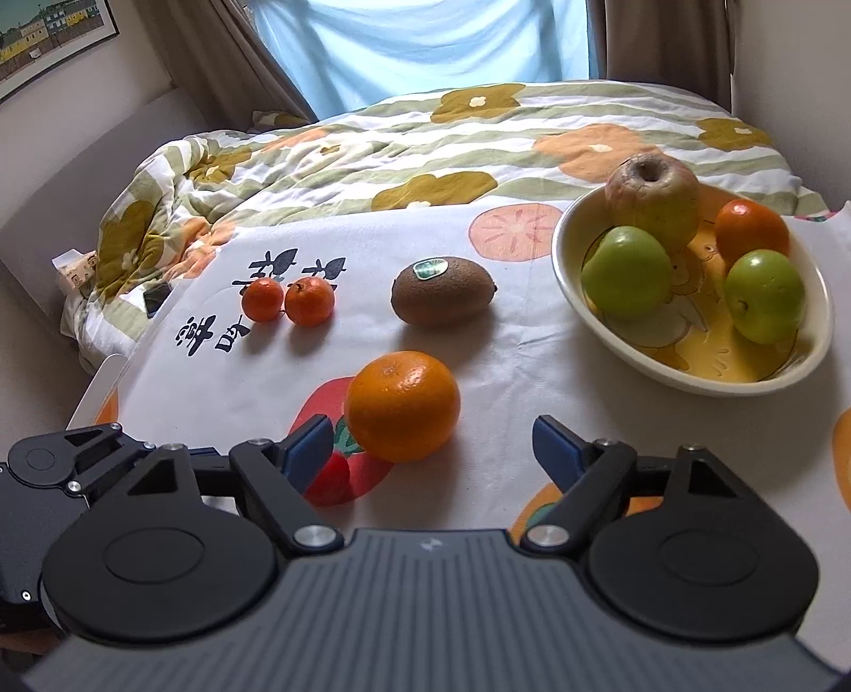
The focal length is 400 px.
Question: After spinning the image a full circle, would the bowl seen at (690, 347) lie right or left of centre?
Answer: right

Question: If the image is covered over from the top downward, is the large orange seen at (403, 402) hidden before the brown kiwi?
Answer: no

Question: With the gripper at the image centre, which of its sides is less likely to bump the bowl seen at (690, 347), right or left?
Answer: left

